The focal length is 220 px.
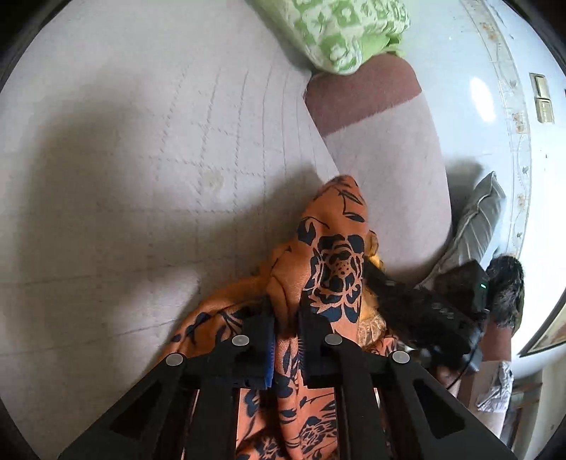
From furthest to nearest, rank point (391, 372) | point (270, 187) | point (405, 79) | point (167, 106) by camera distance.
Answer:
1. point (405, 79)
2. point (270, 187)
3. point (167, 106)
4. point (391, 372)

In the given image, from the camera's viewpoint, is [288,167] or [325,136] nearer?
[288,167]

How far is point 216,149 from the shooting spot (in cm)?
13.2

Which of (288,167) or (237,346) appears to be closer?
(237,346)

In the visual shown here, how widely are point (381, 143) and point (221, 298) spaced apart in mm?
297

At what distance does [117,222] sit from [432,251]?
45.9cm

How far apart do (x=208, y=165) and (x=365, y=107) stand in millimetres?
250

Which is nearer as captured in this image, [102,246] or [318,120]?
[102,246]

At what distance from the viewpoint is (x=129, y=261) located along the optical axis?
8.5 centimetres

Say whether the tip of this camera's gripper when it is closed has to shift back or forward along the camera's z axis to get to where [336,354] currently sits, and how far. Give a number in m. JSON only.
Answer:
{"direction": "back", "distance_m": 0.057}

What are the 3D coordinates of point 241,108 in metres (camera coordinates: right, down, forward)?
(-0.034, -0.108, 0.154)

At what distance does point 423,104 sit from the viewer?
244mm

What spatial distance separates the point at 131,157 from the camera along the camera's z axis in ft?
0.28

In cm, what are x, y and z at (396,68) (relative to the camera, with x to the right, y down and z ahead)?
(17.1, -26.2, 22.0)

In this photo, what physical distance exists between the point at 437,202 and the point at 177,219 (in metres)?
0.39

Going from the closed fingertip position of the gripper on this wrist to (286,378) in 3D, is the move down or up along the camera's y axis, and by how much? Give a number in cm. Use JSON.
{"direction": "down", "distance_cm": 3.8}

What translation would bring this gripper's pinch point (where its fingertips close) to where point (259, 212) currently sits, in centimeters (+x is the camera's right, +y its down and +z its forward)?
(-1.8, -5.5, 3.1)

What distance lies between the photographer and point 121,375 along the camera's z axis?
68 millimetres

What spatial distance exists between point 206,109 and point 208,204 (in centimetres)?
7.0

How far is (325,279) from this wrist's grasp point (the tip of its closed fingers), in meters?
0.03

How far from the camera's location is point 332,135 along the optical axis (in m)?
0.28

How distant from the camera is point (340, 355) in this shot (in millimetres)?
72

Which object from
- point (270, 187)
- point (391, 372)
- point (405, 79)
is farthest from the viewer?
point (405, 79)

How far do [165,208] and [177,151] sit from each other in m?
0.04

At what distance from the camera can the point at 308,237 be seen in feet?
0.45

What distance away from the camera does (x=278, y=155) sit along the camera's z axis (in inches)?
7.36

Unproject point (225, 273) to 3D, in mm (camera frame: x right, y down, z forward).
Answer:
(-36, 21, 132)
